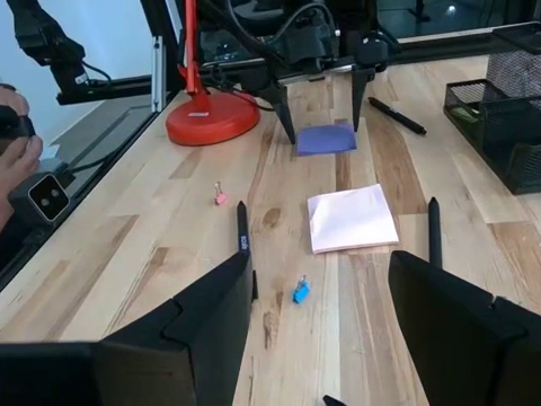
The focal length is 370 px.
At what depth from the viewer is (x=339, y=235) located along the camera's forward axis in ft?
1.108

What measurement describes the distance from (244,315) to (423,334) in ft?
0.141

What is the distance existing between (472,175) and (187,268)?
30.8cm

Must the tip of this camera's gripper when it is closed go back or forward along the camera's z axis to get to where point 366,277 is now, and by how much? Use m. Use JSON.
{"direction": "forward", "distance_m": 0.185}

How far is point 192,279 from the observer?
329 millimetres

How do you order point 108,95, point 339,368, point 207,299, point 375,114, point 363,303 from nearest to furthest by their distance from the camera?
point 207,299 → point 339,368 → point 363,303 → point 375,114 → point 108,95

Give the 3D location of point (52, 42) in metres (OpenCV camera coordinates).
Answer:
(-0.427, -0.316, 0.739)

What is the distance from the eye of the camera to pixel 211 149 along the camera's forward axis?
52.7 cm

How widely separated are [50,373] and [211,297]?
4.0 centimetres

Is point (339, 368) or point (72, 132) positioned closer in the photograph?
point (339, 368)

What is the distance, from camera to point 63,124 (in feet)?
9.205

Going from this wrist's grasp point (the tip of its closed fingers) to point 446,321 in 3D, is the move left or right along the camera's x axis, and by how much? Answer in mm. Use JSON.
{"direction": "right", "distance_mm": 19}

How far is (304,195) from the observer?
1.310 feet

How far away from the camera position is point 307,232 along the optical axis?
1.153ft

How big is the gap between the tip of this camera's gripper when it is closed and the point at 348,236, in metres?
0.233

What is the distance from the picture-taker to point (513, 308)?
0.221ft

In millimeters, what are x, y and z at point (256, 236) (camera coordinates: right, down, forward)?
(-13, 33, 359)

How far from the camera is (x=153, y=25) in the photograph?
0.695m

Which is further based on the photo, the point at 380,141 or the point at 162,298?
the point at 380,141

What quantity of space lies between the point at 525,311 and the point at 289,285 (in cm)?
24.5

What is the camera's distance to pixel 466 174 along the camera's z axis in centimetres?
38.0

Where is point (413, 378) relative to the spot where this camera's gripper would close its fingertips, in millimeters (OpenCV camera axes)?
(72, 92, 115)

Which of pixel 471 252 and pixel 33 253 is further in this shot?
pixel 33 253

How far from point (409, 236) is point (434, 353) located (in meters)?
0.260

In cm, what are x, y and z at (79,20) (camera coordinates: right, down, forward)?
(-144.8, -138.4, 284.5)

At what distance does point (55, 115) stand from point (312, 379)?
3074 millimetres

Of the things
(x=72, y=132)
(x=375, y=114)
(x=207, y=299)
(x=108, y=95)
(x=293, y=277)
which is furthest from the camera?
(x=72, y=132)
